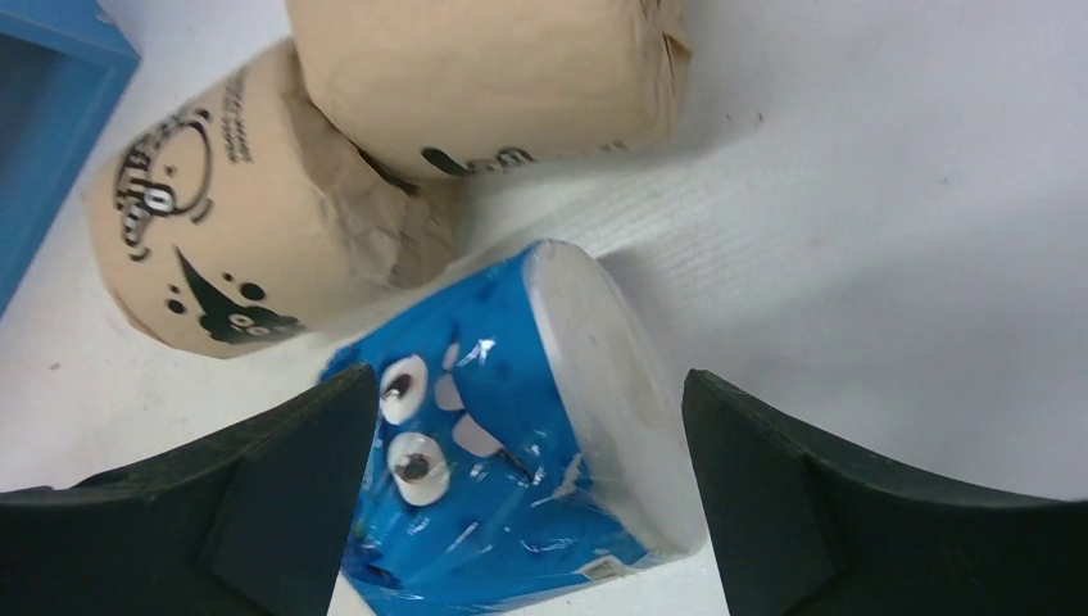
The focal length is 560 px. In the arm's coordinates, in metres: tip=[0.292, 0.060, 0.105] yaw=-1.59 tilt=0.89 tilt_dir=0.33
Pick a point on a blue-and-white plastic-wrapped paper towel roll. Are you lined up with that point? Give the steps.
Blue-and-white plastic-wrapped paper towel roll: pixel (530, 493)
Where the gripper would land if lowered vertically: (528, 375)
Gap right in the picture: about 0.004 m
Gap up in the picture: about -0.030 m
Picture right, in the arm's axes = (cos(yaw), sin(yaw)) = (cos(-1.59), sin(-1.59)) = (-0.019, -1.000)
Picture up, in the arm's axes = (-sin(yaw), cos(yaw)) = (1.000, -0.019)
Move = gap right * picture right + gap up * picture up = 0.004 * (-0.019, -1.000) + (-0.030) * (1.000, -0.019) = (-0.030, -0.003) m
New position = tip + move = (0.292, 0.060) + (-0.030, -0.003) = (0.262, 0.057) m
Length of the move = sqrt((-0.030)^2 + (-0.003)^2) = 0.030 m
Lined up (within 0.02 m)? 0.030 >= 0.02, so no
